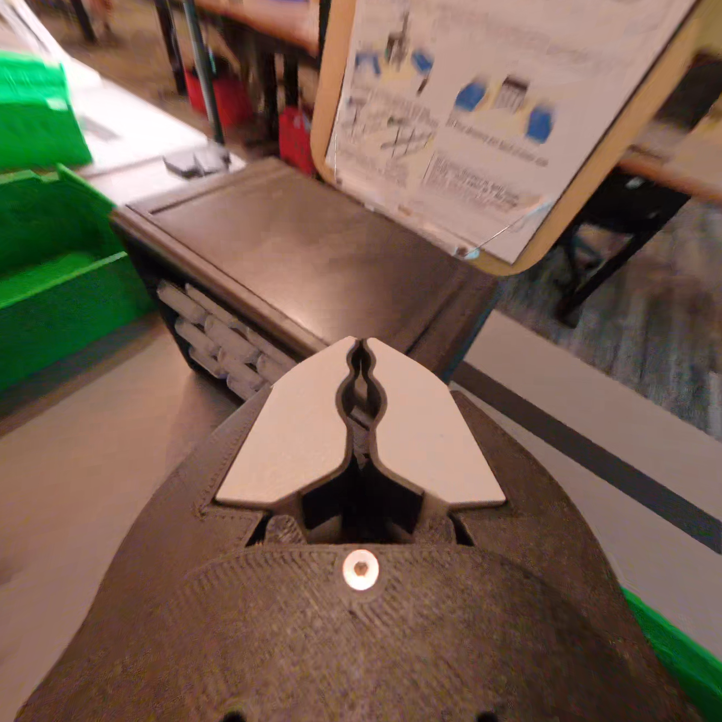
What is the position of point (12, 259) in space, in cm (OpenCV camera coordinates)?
(-48.3, -14.0, 42.0)

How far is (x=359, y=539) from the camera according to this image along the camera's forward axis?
31.5 cm

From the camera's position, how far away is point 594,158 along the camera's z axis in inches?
10.83

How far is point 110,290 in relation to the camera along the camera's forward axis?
35.9cm

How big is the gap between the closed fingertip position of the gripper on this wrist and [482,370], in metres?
0.38

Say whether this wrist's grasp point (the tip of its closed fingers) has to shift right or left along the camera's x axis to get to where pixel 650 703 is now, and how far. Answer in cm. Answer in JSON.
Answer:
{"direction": "right", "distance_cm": 3.8}

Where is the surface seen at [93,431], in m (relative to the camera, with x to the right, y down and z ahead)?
(-0.290, 0.076, 0.329)

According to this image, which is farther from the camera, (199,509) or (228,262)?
(228,262)

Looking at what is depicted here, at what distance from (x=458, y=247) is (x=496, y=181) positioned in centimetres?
7.3

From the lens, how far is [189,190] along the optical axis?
24.2 cm

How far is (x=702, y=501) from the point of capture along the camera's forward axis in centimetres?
40.6

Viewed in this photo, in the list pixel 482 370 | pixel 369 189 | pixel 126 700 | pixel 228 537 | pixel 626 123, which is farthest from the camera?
pixel 482 370

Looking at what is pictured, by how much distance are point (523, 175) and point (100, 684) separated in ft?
1.33

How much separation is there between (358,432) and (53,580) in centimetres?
29.9

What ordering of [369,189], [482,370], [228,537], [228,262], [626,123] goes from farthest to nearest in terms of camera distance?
[482,370]
[369,189]
[626,123]
[228,262]
[228,537]

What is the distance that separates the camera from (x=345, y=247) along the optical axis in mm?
235

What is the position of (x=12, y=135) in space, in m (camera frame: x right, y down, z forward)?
(-0.578, -0.375, 0.503)

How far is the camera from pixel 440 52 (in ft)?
0.98

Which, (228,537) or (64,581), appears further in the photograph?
(64,581)

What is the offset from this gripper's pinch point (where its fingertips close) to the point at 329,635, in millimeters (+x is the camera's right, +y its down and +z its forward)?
(-4, 47, -102)

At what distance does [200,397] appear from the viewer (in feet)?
1.22

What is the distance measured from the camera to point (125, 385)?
0.36 m

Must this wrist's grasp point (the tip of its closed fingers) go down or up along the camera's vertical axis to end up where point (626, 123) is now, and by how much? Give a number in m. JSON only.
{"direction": "up", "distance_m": 0.193}

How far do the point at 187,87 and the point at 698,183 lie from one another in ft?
11.13

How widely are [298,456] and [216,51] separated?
10.259 ft

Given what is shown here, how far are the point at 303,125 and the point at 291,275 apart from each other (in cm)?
225.5

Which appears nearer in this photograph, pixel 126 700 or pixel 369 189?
pixel 126 700
